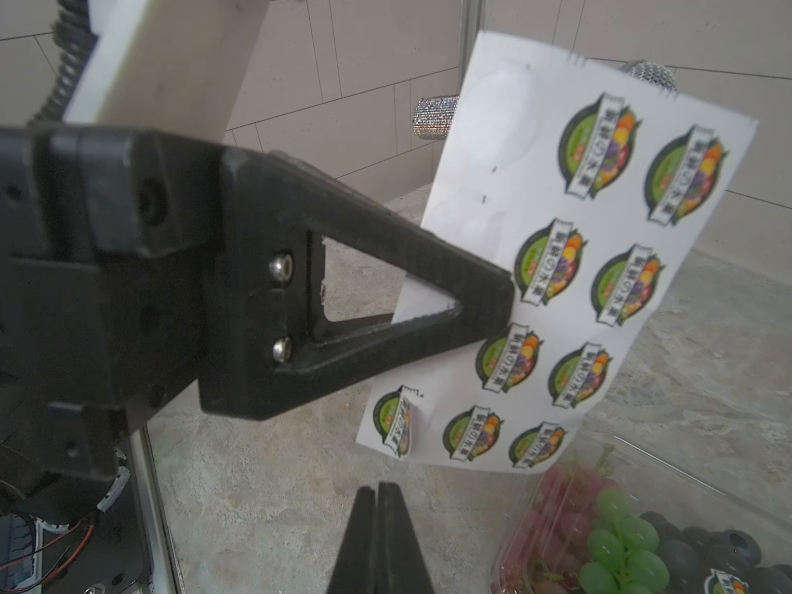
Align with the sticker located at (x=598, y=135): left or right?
right

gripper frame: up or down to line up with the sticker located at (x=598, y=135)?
up

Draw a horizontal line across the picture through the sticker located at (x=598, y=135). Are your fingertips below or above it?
below

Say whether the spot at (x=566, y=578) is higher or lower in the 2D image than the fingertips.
lower

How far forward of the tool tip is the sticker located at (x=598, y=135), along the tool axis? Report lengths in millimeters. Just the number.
35

